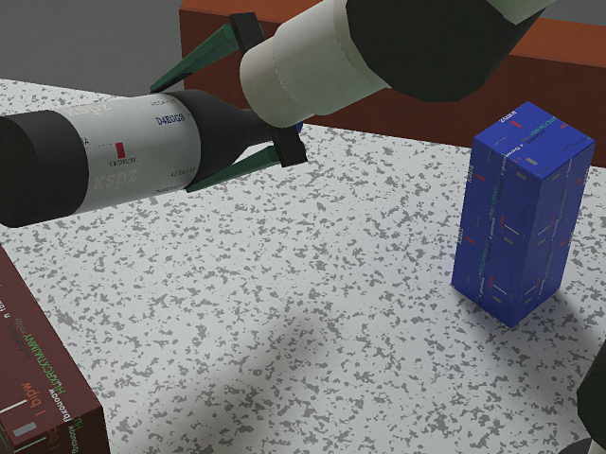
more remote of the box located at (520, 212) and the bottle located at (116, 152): the box
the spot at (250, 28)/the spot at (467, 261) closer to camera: the spot at (250, 28)
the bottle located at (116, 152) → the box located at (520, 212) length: 0.338 m
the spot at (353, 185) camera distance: 1.184 m
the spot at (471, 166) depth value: 0.984 m
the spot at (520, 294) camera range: 1.025 m
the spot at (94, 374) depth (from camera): 1.011 m
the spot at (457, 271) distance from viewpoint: 1.070 m
